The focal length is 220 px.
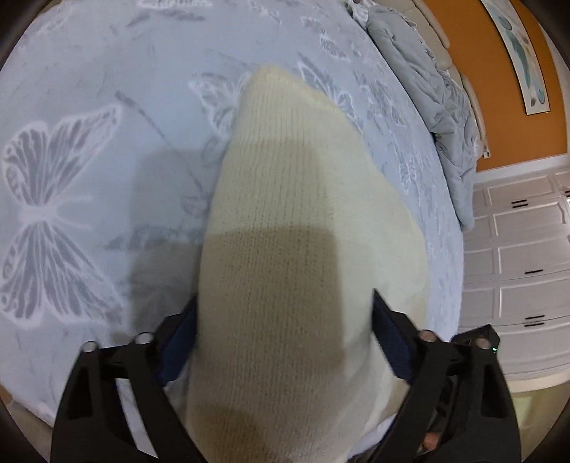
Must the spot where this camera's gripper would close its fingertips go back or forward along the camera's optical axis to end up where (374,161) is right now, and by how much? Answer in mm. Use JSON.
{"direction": "forward", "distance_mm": 149}

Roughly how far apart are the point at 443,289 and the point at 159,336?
71.8 cm

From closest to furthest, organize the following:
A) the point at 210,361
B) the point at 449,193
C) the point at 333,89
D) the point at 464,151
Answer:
the point at 210,361, the point at 333,89, the point at 449,193, the point at 464,151

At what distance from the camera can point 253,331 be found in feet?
0.280

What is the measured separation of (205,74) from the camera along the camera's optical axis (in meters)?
0.129

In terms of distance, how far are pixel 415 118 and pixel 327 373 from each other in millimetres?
869

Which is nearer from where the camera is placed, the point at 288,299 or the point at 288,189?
the point at 288,299

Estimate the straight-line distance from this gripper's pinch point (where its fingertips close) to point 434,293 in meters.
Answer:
0.502

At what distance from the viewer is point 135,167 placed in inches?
3.87

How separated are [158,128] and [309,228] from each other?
10.8 cm

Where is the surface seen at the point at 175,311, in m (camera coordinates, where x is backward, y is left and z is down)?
(-0.105, 0.060, 0.044)

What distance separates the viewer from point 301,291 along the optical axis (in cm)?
9.1

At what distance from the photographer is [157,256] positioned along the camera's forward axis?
10.3 cm

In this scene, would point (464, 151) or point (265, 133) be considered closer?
point (265, 133)

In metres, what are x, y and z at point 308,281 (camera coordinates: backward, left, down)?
(-0.093, -0.010, 0.021)

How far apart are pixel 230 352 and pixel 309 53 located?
1.104ft

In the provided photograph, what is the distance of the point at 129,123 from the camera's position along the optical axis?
0.095 meters

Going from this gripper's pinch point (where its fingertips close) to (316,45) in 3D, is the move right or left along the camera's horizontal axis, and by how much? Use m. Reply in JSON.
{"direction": "right", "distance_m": 0.050}

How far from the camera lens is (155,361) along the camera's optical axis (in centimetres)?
6.1

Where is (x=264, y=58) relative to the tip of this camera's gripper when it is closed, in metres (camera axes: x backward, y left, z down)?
(-0.040, 0.020, -0.210)

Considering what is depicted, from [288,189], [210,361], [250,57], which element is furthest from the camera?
[250,57]

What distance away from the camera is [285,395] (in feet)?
0.248

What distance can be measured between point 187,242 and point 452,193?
1.273m

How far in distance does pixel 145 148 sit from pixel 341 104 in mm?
246

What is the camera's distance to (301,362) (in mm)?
81

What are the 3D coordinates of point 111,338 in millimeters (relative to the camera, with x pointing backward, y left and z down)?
(-78, 91, 56)

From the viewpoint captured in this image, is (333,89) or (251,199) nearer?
(251,199)
